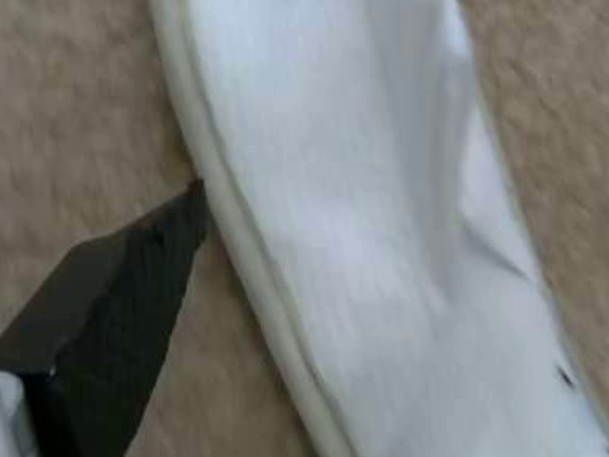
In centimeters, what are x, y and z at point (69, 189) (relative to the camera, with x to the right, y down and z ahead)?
(-5.2, -0.7, 12.0)

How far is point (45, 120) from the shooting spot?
123 mm

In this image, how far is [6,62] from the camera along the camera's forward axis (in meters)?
0.12

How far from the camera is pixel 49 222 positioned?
0.383ft

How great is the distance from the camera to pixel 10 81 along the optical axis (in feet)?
0.41

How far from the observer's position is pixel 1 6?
0.13m

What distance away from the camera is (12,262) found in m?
0.11

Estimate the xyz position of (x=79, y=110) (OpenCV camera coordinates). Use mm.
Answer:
(-53, -21, 127)

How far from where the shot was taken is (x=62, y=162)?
12.2 cm

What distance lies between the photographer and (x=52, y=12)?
132mm

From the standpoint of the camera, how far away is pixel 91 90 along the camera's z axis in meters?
0.13

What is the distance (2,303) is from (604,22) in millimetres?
231

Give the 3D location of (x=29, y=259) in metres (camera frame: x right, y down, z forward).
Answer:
(-0.057, 0.005, 0.114)
